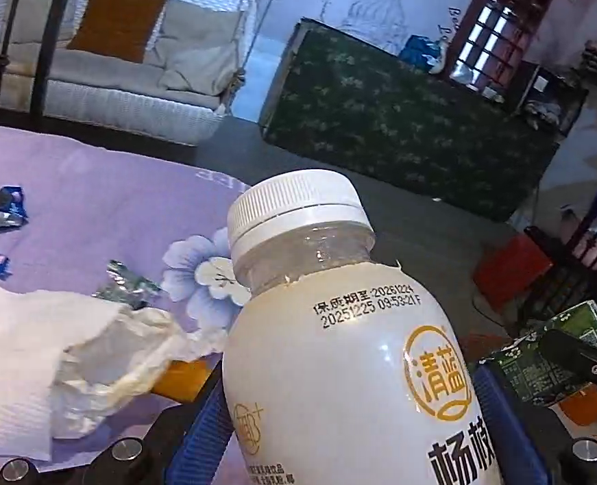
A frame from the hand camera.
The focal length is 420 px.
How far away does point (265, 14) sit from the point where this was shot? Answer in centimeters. 231.4 centimeters
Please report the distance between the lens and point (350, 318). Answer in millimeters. 90 millimeters
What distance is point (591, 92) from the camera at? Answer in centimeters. 233.8 centimeters
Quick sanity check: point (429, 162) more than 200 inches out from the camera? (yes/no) no
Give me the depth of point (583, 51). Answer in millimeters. 2303 millimeters
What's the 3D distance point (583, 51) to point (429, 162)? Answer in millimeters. 1526 millimeters
